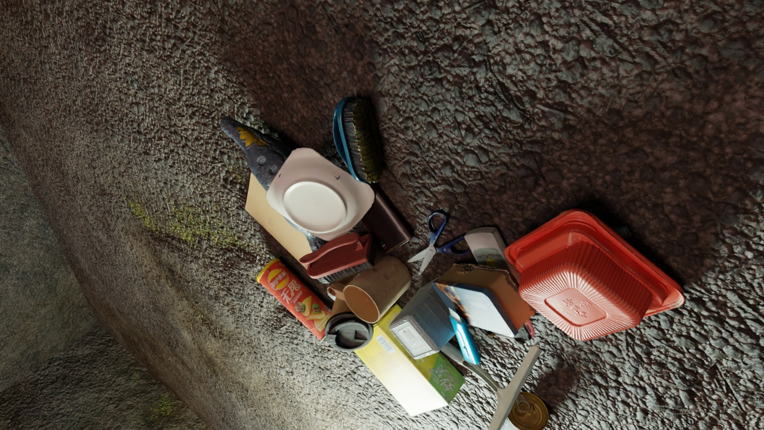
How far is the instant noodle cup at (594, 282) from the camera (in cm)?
70.4
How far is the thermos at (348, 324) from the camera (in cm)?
107.3
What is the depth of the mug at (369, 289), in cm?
101.3
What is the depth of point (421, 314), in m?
0.902
